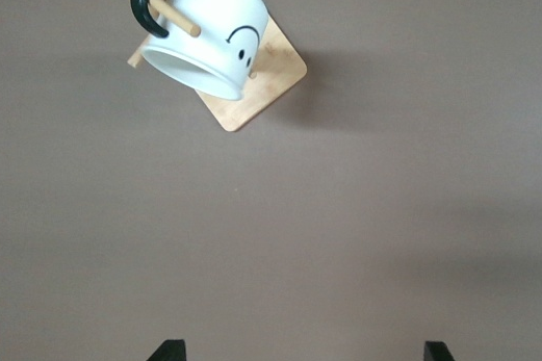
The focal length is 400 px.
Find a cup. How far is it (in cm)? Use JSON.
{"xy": [213, 62], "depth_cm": 34.4}
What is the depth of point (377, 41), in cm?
59.8
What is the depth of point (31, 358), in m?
0.724
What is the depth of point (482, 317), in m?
0.643
